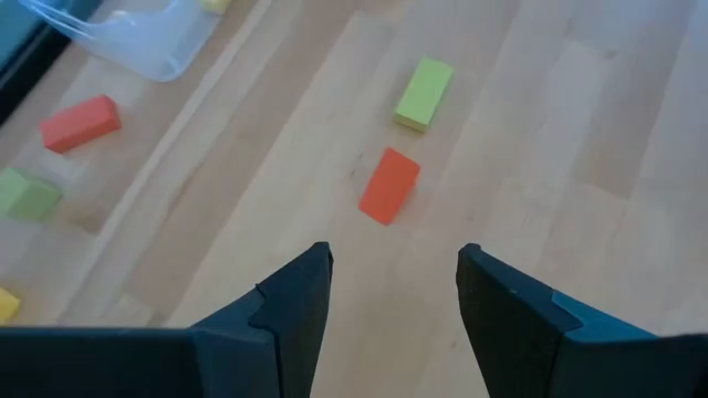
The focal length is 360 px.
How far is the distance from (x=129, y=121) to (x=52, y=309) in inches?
6.63

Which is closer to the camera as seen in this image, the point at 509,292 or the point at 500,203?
the point at 509,292

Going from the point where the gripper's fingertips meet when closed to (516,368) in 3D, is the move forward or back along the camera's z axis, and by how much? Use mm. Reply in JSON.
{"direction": "back", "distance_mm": 39}

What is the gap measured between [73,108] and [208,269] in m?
0.195

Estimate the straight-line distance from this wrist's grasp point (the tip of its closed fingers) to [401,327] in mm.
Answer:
176

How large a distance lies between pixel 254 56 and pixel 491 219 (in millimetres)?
261

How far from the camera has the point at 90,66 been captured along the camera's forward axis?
0.344 meters

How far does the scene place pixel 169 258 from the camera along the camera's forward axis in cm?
28.8

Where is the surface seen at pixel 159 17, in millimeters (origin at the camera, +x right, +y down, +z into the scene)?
(-158, -149, 285)

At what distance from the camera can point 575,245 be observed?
0.279 m

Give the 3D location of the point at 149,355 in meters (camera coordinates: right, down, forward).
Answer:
(-0.021, 0.015, 0.036)

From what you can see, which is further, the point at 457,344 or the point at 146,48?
the point at 146,48

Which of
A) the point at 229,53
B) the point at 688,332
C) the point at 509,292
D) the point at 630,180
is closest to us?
the point at 509,292

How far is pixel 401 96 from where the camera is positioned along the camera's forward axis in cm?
32.2

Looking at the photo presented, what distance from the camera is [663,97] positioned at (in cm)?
31.3

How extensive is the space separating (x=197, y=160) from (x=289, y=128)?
85 millimetres

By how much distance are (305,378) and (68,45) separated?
17.10 inches

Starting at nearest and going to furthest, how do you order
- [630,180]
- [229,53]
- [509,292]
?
1. [509,292]
2. [630,180]
3. [229,53]

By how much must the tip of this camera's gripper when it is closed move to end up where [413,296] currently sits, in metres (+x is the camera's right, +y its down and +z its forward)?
(0.033, 0.053, 0.163)

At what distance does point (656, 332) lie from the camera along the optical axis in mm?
260

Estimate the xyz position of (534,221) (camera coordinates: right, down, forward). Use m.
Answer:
(0.143, 0.015, 0.286)

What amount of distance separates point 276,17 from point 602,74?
312 millimetres

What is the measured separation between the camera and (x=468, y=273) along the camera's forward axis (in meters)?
0.093

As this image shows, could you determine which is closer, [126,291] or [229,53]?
[126,291]

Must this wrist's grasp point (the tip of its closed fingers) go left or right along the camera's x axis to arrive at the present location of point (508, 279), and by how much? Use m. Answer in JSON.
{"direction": "right", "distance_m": 0.024}

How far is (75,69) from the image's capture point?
344 mm

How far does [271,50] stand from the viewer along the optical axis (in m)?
0.341
